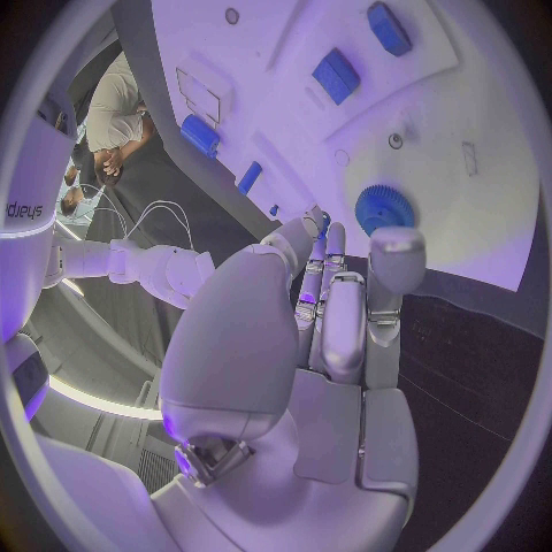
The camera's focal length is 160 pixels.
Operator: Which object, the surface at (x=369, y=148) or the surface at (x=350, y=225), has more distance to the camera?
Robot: the surface at (x=350, y=225)
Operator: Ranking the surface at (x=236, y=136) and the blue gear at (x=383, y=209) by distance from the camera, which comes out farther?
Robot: the surface at (x=236, y=136)
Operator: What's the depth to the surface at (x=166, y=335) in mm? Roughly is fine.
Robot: 1186 millimeters
